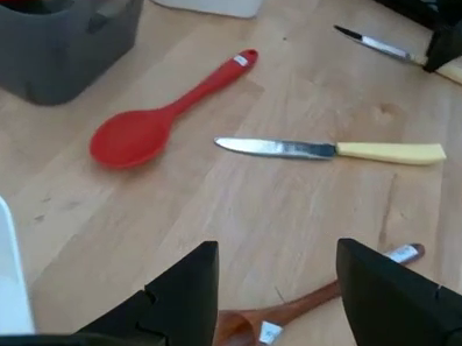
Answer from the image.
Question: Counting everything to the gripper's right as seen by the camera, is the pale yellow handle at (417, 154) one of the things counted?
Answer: yes

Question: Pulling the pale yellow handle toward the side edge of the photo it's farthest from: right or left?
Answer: left

